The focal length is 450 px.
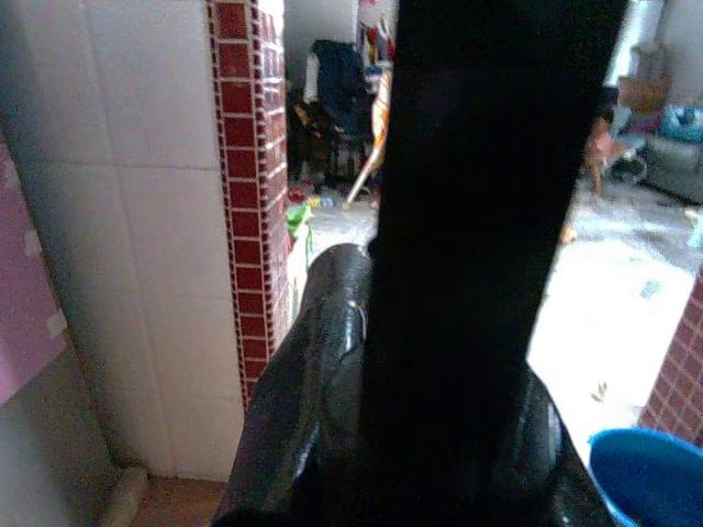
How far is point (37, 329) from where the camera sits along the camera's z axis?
2.236ft

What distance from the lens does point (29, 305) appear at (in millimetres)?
662

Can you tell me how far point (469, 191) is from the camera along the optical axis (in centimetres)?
5.2

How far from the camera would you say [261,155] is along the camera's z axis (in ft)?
2.315

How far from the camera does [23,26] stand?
0.658m

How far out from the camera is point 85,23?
2.119ft

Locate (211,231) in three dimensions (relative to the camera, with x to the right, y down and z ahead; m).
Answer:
(-0.244, -0.052, 0.764)

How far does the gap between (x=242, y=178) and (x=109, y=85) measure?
0.239 meters

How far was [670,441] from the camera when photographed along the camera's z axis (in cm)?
86.9

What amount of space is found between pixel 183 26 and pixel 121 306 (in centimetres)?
51.5

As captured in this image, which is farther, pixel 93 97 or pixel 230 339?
pixel 230 339

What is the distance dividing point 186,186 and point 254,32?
264 millimetres

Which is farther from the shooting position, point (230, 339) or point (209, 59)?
point (230, 339)

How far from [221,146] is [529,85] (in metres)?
0.705

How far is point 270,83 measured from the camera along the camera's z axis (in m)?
0.719

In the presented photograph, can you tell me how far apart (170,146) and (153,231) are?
0.517ft

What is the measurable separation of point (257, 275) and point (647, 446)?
2.746ft

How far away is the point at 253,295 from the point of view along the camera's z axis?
2.632 feet

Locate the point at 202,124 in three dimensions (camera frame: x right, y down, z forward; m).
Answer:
(-0.234, -0.212, 0.690)

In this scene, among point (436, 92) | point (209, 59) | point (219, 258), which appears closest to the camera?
point (436, 92)

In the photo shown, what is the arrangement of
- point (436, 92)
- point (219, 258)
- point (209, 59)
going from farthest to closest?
point (219, 258) > point (209, 59) > point (436, 92)

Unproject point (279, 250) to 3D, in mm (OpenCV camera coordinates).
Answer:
(-142, -21, 850)

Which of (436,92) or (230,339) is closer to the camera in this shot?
(436,92)
